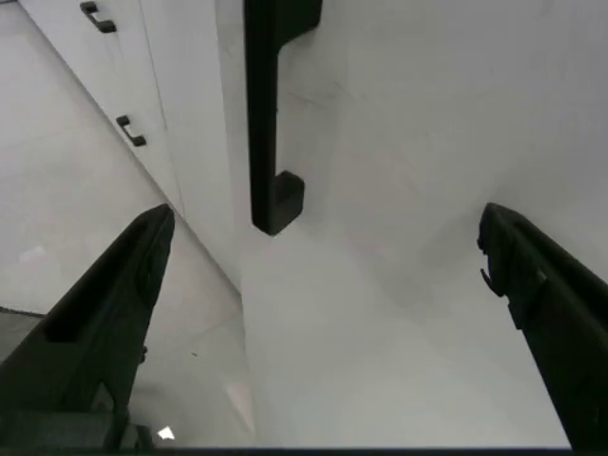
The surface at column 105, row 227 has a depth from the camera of 93 centimetres.
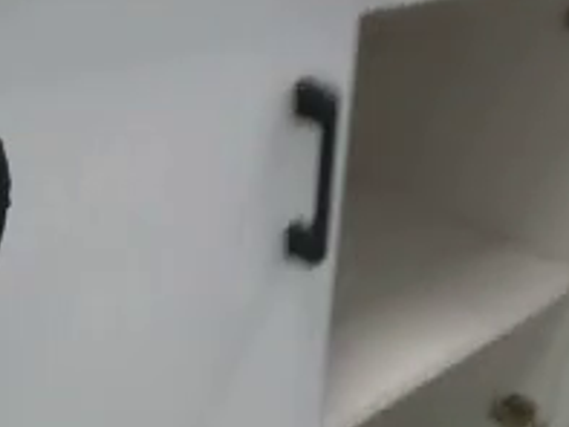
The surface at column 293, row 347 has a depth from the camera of 56 centimetres.
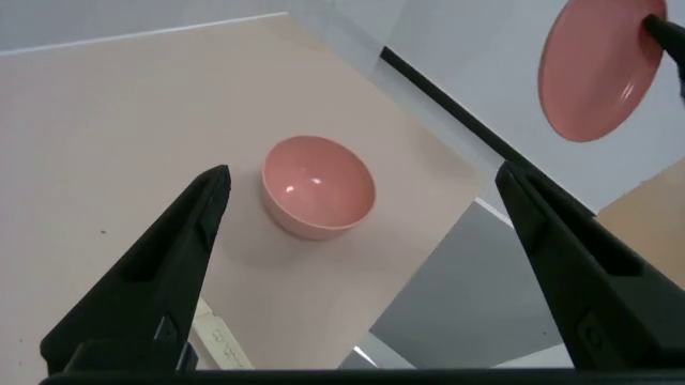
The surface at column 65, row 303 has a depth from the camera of 33 centimetres.
